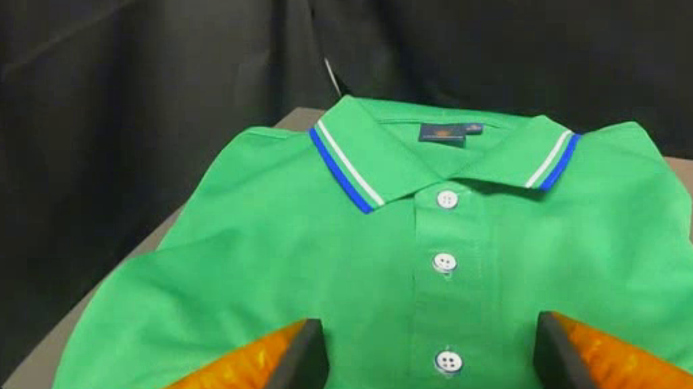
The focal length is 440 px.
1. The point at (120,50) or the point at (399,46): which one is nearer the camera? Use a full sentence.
Out of the point at (120,50) and the point at (399,46), closest to the camera is the point at (120,50).
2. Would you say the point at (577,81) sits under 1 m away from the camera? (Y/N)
Y.
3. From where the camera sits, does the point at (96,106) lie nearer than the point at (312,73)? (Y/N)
Y.
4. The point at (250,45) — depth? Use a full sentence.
The image puts the point at (250,45) at a depth of 0.865 m.
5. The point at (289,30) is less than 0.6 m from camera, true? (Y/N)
N.
